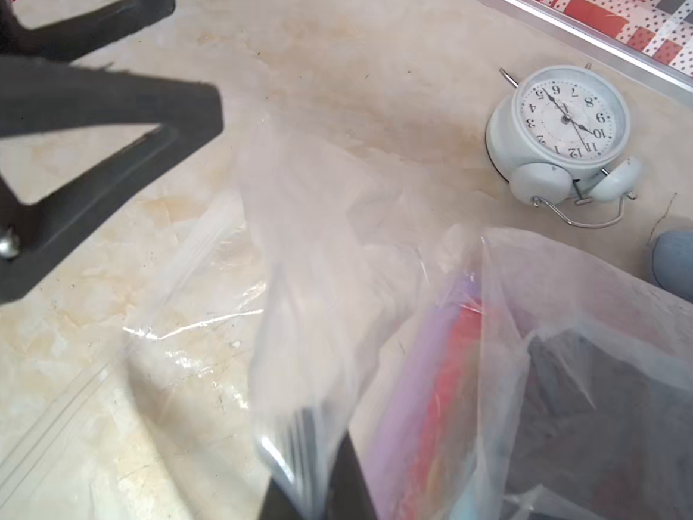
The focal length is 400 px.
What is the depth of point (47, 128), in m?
0.092
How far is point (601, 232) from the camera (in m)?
0.383
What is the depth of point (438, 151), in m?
0.421
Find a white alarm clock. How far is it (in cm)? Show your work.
Location: (559, 125)
Edge pixels: (548, 207), (585, 68)
Apparent size = √((585 − 548)² + (207 − 68)²) = 144 px
True size ≈ 13.9 cm
Distance from the camera = focal length × true size / apparent size = 400 × 13.9 / 144 = 38.6 cm
